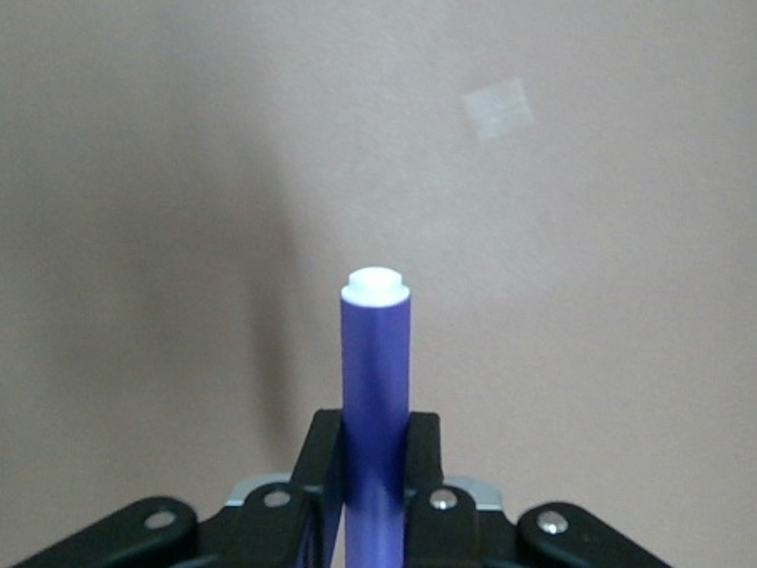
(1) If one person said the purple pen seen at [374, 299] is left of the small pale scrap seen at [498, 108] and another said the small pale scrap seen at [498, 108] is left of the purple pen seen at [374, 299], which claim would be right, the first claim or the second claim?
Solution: the first claim
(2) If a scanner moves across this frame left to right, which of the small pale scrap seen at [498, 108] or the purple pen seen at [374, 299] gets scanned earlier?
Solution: the purple pen
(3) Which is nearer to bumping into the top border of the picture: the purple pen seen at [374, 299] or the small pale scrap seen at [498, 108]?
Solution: the small pale scrap
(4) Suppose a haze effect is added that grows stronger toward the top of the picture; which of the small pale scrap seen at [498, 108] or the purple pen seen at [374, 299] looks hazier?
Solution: the small pale scrap
